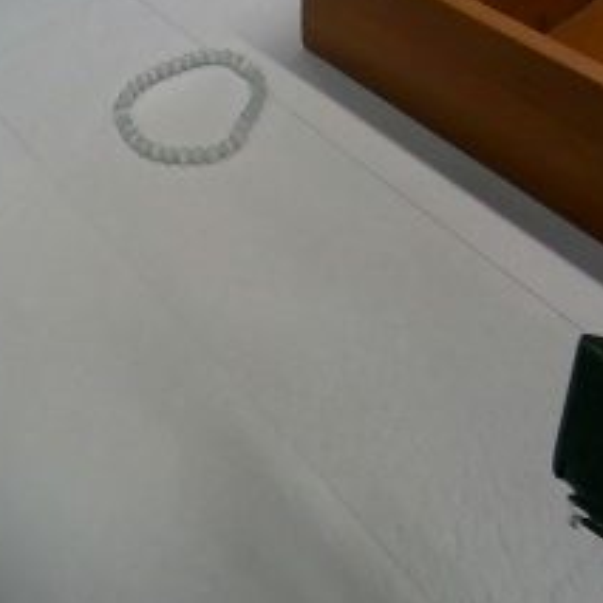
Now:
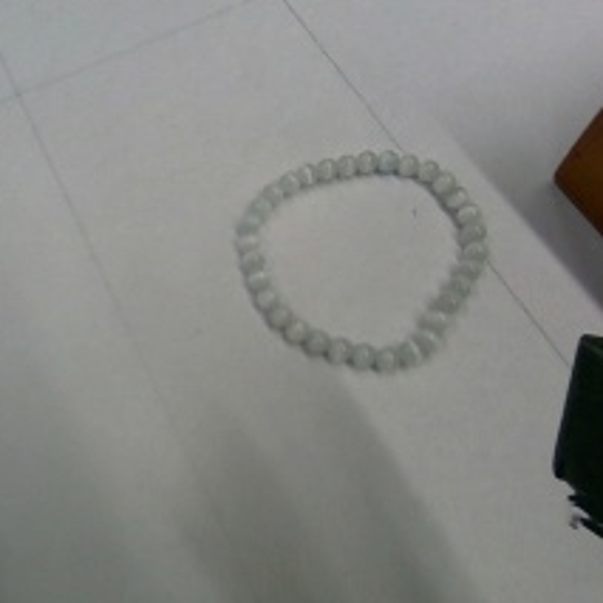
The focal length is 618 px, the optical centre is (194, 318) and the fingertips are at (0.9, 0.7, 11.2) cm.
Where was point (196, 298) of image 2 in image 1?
[94, 152]
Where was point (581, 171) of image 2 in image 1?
[312, 33]
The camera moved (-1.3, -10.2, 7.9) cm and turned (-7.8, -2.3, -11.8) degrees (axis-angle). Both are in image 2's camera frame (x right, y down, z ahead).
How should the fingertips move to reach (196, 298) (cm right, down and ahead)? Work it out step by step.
Same point in image 1: (94, 152)
Lens distortion: small
With the camera's turn undone = (94, 152) rotated by (7.8, 2.3, 11.8) degrees = (161, 44)
Parallax in y = 44 - 298 = -254 px
Pixels from centre = 44 - 318 = -274 px
Depth = (focal length * move down - pixels from centre * move ahead) / parallax = (618 * (-10.2) - (-274) * 7.9) / (-254) = (-6303.6 - (-2164.6)) / (-254) = -4139 / (-254) = 16.3 cm
Right of the camera = (x - centre x) * depth / focal length = (196 - 194) * 16.3 / 618 = 0.1 cm
Down from the camera = (y - centre y) * depth / focal length = (298 - 318) * 16.3 / 618 = -0.5 cm
From the fingertips = (right, down, depth) - fingertips = (0.1, -0.5, 16.3) - (0.9, 0.7, 11.2) = (-0.8, -1.2, 5.1) cm
Between the fingers? no
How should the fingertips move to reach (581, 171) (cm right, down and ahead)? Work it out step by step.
Same point in image 1: (312, 33)
Lens distortion: small
With the camera's turn undone = (312, 33) rotated by (7.8, 2.3, 11.8) degrees = (418, -43)
Parallax in y = -43 - 171 = -214 px
Pixels from centre = -43 - 318 = -361 px
Depth = (focal length * move down - pixels from centre * move ahead) / parallax = (618 * (-10.2) - (-361) * 7.9) / (-214) = (-6303.6 - (-2851.9)) / (-214) = -3451.7 / (-214) = 16.1 cm
Right of the camera = (x - centre x) * depth / focal length = (581 - 194) * 16.1 / 618 = 10.1 cm
Down from the camera = (y - centre y) * depth / focal length = (171 - 318) * 16.1 / 618 = -3.8 cm
From the fingertips = (right, down, depth) - fingertips = (10.1, -3.8, 16.1) - (0.9, 0.7, 11.2) = (9.2, -4.5, 4.9) cm
Between the fingers? no
